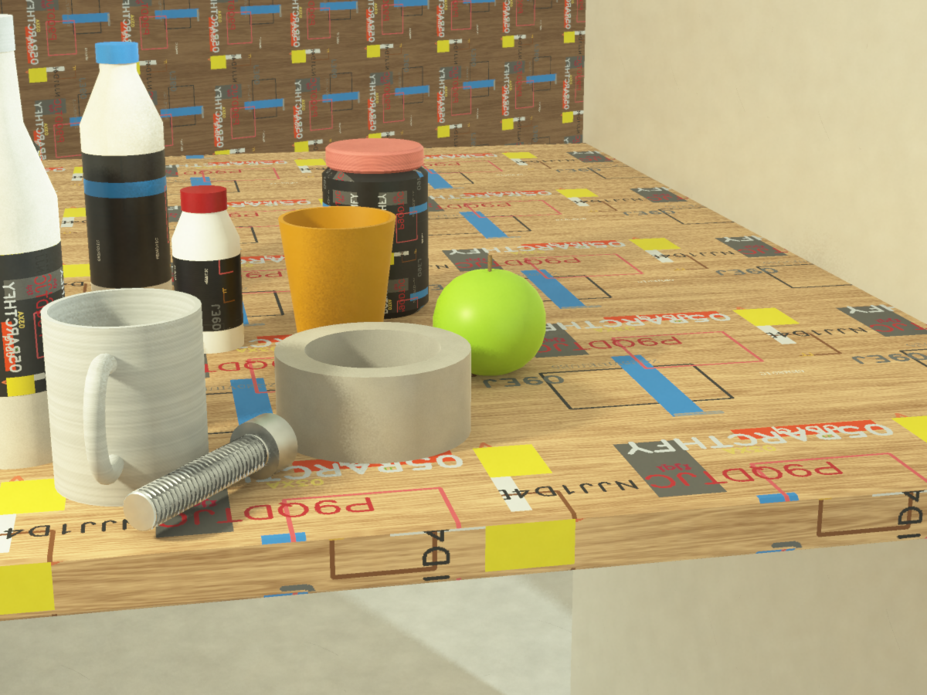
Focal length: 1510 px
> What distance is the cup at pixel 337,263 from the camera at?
Roughly 958 millimeters
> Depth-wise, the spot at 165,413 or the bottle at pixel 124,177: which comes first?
The spot at 165,413
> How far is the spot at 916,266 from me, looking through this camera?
Roughly 1076 millimeters
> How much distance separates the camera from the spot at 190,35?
Roughly 4717 millimeters
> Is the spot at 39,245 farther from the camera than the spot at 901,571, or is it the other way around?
The spot at 901,571
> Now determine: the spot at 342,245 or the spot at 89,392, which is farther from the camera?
The spot at 342,245
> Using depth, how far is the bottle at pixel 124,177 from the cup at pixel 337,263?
Roughly 215 millimeters
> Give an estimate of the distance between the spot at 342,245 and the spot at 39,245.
Roughly 231 millimeters
